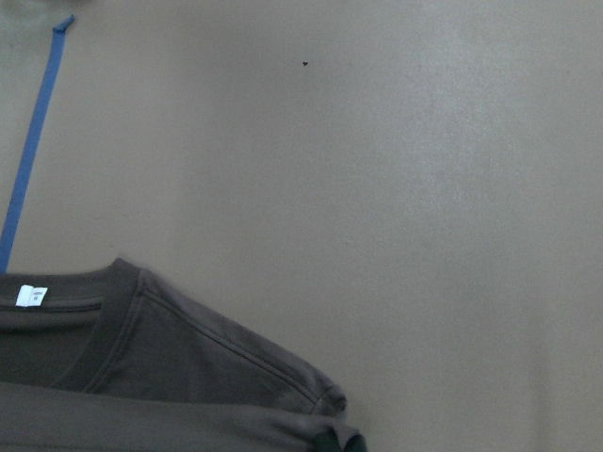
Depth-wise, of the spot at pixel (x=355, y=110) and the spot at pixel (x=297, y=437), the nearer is the spot at pixel (x=297, y=437).
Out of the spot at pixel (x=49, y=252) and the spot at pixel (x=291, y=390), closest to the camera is the spot at pixel (x=291, y=390).
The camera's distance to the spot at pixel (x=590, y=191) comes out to 26.0 centimetres.
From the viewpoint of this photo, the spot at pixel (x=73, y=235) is 28.6 centimetres away.
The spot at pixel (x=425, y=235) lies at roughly 26.4 centimetres from the camera.
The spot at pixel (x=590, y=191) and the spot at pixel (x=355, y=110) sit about 15.1 centimetres from each other.
